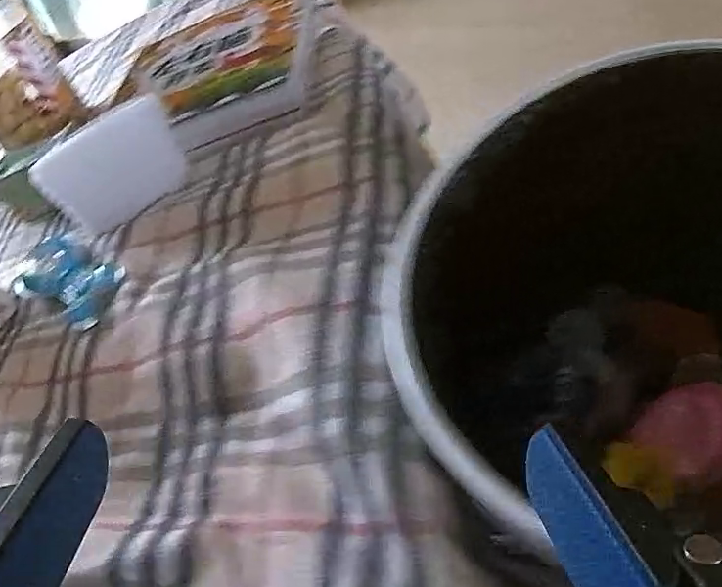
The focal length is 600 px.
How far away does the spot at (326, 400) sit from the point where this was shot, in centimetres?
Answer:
18.2 centimetres
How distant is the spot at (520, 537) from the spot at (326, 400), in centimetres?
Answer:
7.6 centimetres
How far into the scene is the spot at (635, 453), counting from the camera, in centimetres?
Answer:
21.4 centimetres
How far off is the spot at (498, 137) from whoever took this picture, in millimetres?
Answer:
218 millimetres
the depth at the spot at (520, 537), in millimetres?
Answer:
128 millimetres
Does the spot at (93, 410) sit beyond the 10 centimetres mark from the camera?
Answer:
Yes
